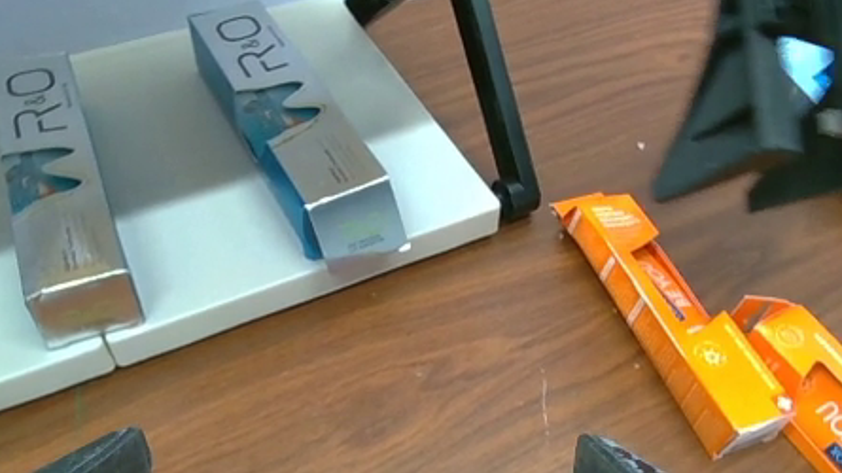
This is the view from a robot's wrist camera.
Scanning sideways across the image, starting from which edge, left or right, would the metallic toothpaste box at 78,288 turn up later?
right
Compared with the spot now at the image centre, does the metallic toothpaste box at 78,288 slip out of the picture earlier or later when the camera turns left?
later
